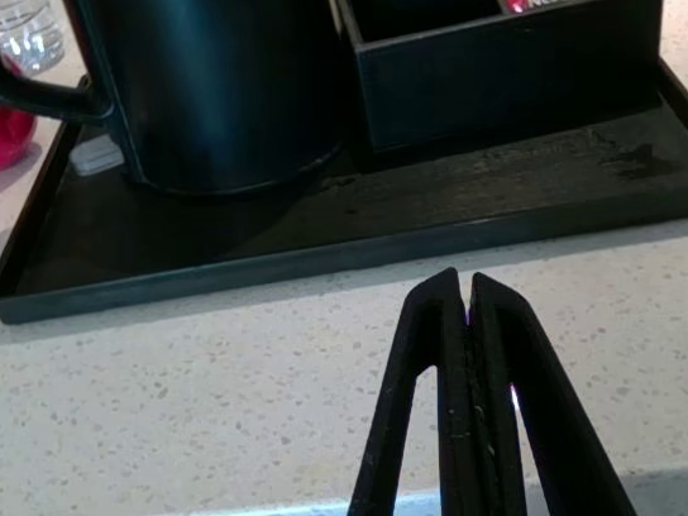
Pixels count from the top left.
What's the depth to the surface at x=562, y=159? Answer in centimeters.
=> approximately 42.8 cm
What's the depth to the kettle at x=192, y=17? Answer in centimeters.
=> approximately 40.1 cm
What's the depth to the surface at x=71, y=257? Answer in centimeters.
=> approximately 43.7 cm
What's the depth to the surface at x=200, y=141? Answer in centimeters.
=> approximately 43.6 cm
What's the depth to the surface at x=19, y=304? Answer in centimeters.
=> approximately 39.2 cm
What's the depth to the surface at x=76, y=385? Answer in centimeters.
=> approximately 36.2 cm
